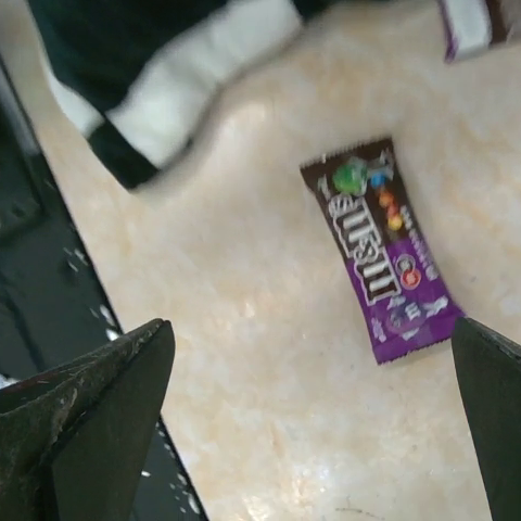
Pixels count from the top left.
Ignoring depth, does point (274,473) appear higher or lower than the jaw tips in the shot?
lower
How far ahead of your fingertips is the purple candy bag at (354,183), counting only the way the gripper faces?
approx. 16 centimetres
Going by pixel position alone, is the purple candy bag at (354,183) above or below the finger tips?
above
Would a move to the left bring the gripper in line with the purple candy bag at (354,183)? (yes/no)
no
